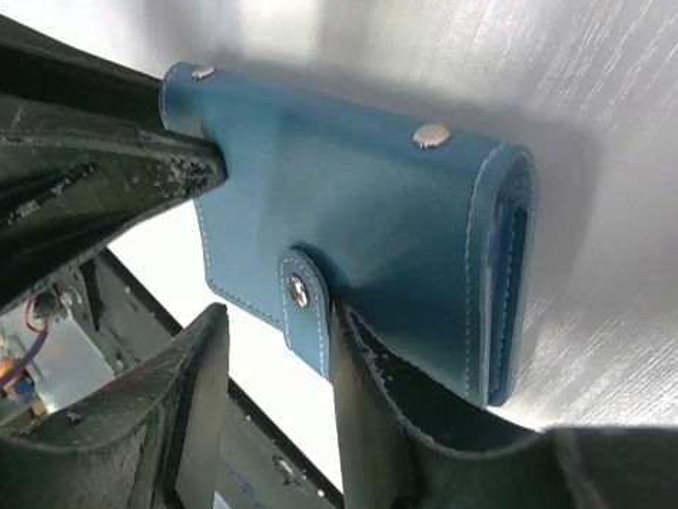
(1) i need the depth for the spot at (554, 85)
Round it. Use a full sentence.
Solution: In camera coordinates, the spot at (554, 85) has a depth of 10 cm.
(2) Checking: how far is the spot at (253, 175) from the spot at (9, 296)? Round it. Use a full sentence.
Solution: The vector from the spot at (253, 175) to the spot at (9, 296) has a length of 7 cm.
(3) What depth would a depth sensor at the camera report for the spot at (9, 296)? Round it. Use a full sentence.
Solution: In camera coordinates, the spot at (9, 296) has a depth of 14 cm.
